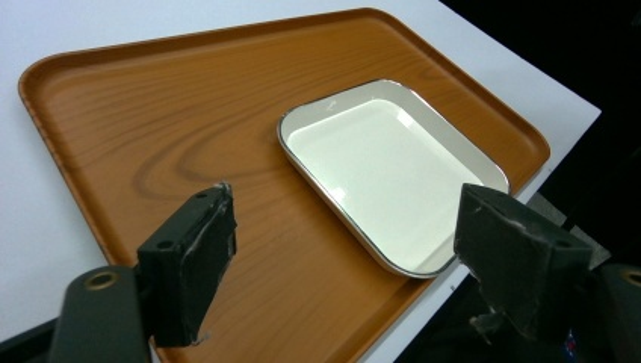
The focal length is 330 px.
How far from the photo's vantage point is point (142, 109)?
232mm

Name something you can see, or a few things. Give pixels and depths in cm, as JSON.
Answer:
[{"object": "dish", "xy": [389, 171], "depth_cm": 26.4}]

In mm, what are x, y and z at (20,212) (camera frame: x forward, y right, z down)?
(171, -157, 16)

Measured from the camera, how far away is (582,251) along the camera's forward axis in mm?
64

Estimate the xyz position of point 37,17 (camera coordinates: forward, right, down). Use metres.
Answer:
(0.256, -0.223, -0.129)

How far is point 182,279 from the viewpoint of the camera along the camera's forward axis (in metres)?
0.066

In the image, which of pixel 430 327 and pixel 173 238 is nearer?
pixel 173 238

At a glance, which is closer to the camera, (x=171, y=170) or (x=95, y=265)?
(x=95, y=265)

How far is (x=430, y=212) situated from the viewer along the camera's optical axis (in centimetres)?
25.1

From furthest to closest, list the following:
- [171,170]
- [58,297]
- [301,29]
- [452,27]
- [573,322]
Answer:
[452,27]
[301,29]
[171,170]
[58,297]
[573,322]

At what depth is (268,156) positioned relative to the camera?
9.41 inches

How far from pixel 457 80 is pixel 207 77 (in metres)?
0.267

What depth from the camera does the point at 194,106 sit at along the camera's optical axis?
0.811ft

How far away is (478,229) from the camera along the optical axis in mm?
87

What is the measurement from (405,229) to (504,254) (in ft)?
0.519

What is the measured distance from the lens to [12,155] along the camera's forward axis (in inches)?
7.36

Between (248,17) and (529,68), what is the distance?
0.388 m

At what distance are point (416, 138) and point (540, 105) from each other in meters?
0.217
